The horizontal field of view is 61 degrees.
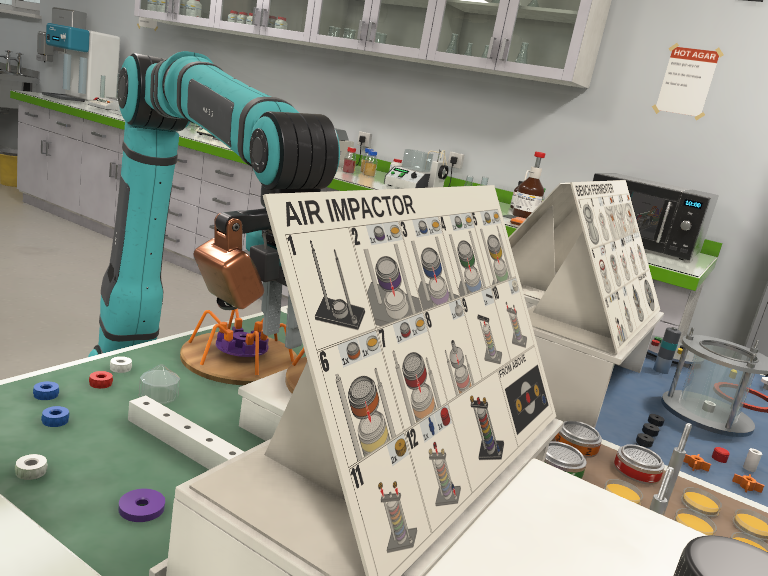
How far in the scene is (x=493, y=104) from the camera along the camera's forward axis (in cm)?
361.3

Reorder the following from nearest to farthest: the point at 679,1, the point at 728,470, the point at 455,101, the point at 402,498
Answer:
1. the point at 402,498
2. the point at 728,470
3. the point at 679,1
4. the point at 455,101

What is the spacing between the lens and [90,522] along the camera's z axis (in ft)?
2.32

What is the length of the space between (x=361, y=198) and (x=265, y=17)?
3821 mm

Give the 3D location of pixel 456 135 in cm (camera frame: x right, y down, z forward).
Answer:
(42.1, -88.5, 375.8)

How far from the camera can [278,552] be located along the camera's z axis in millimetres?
498

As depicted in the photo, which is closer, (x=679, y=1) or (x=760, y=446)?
(x=760, y=446)

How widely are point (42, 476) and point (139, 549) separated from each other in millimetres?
177

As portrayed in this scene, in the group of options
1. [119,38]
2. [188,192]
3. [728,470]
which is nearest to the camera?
[728,470]

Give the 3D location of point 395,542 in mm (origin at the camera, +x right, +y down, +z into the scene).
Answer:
(9, 194, 494)

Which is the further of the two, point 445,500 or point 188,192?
point 188,192

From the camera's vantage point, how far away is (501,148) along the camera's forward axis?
3626 mm

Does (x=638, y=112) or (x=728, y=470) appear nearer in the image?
(x=728, y=470)

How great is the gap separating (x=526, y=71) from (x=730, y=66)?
36.24 inches

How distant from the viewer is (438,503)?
0.55m

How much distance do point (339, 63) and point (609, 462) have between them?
356.0 cm

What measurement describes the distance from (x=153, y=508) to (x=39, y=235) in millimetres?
4215

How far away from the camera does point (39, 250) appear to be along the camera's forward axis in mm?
4062

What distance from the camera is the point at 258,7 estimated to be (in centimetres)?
398.3

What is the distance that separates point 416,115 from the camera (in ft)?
12.71

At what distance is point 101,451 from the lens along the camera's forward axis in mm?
833

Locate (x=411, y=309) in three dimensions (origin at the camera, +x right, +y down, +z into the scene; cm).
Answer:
(2.5, 1.9, 58.6)

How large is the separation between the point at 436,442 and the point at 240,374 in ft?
1.94
